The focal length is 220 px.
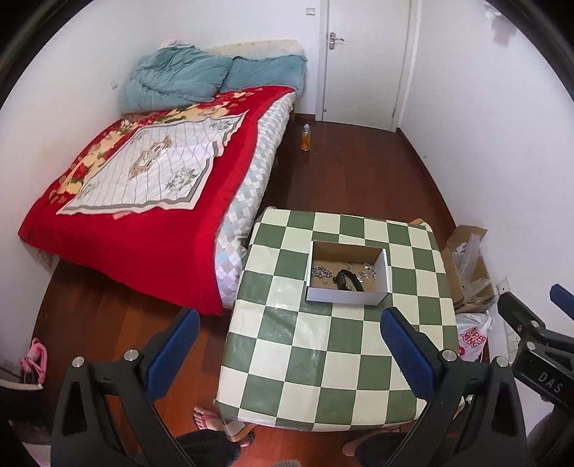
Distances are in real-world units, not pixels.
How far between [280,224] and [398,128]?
2.28 m

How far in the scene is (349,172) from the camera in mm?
1547

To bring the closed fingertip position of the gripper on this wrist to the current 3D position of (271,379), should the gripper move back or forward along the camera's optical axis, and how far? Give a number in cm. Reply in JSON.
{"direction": "forward", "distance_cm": 25.5}

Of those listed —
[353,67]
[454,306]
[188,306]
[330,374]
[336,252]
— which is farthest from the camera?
[353,67]

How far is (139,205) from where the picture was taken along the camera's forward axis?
618mm

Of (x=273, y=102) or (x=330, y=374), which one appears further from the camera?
(x=273, y=102)

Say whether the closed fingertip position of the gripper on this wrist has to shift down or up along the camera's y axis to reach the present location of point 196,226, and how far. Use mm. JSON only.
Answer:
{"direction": "up", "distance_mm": 81}

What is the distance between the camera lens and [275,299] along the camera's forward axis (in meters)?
0.50

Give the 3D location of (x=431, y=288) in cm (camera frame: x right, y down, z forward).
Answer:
(38.8, 12.2, 50.0)

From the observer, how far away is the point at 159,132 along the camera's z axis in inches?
41.84

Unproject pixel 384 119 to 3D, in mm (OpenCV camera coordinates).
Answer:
(1065, -1378, 2002)

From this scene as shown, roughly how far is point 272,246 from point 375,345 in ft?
1.17

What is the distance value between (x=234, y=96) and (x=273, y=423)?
1.92 metres

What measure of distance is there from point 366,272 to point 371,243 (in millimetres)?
101

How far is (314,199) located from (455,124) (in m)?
1.18

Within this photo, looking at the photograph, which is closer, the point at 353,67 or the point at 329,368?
the point at 329,368

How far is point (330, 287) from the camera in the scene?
1.683ft

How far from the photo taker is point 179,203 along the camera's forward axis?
0.60 meters

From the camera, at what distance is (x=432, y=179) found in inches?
56.57

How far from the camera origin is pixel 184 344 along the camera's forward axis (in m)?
0.09

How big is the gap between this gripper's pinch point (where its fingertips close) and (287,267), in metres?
0.42

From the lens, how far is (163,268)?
0.58 metres

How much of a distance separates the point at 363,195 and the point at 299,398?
4.250ft

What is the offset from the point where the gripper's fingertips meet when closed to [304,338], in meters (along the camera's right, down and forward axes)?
(0.033, 0.168, 0.310)

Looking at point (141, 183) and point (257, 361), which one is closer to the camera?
point (257, 361)

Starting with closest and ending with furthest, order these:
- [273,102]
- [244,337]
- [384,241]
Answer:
[244,337] < [384,241] < [273,102]

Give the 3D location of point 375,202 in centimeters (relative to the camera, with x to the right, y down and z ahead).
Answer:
(57.4, -27.0, 135.5)
